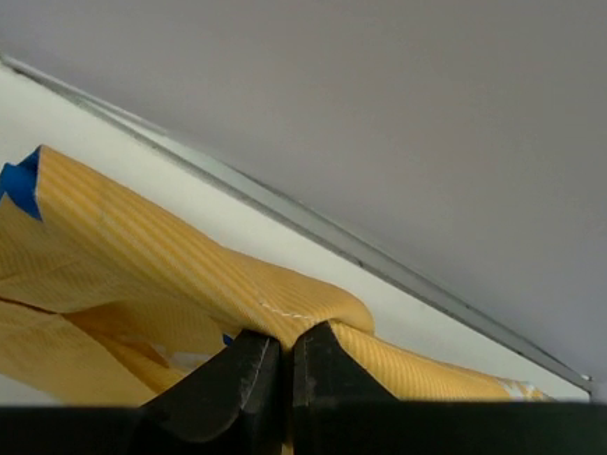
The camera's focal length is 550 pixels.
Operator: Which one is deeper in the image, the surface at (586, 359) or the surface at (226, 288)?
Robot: Between the surface at (226, 288) and the surface at (586, 359), the one lying at greater depth is the surface at (586, 359).
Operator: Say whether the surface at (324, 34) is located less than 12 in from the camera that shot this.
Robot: No.
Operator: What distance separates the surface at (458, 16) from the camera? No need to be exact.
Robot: In this image, the depth of the surface at (458, 16) is roughly 16 in.
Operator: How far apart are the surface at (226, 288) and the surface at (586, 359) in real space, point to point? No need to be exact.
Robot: As the crow flies, the surface at (226, 288) to the surface at (586, 359) is 40 in.
